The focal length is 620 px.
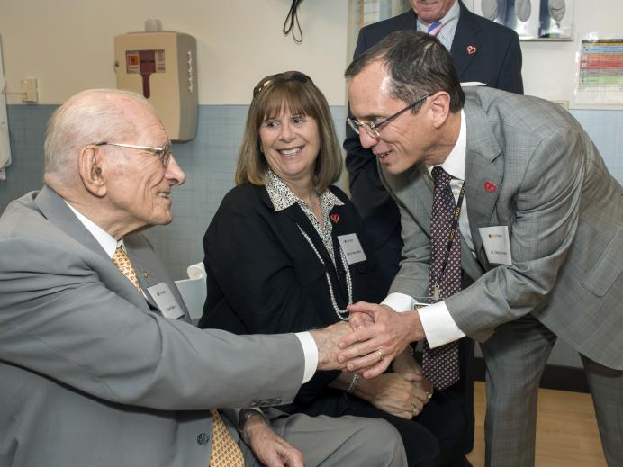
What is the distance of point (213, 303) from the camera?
5.76 feet

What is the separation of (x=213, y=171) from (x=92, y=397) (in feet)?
8.23

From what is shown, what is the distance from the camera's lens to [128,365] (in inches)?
42.5

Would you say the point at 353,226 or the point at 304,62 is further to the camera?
the point at 304,62

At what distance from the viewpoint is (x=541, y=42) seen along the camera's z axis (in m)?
2.82

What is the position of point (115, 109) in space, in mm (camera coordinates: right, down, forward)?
(-396, -253, 1289)

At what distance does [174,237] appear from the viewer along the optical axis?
3.74m

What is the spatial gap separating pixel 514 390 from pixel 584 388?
1.60 meters

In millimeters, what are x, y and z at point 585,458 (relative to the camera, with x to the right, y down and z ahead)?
(1131, 929, 2485)

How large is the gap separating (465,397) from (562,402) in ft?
2.89

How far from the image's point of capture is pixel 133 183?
1.30 m

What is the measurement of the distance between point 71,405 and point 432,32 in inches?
73.5

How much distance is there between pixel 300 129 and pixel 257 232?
365 millimetres

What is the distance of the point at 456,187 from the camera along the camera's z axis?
162cm

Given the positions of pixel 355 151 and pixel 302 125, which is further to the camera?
pixel 355 151

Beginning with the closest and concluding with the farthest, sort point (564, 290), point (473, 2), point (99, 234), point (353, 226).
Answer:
point (99, 234)
point (564, 290)
point (353, 226)
point (473, 2)

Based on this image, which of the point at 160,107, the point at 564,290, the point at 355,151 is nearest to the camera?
the point at 564,290

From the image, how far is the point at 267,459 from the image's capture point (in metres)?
1.38

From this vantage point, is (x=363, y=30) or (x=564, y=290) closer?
(x=564, y=290)

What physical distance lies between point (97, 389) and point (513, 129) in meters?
1.04

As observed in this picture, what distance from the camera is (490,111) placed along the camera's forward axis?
1.50 meters

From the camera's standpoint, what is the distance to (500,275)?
4.95ft

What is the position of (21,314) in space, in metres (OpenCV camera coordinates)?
(-0.48, 0.13, 1.07)
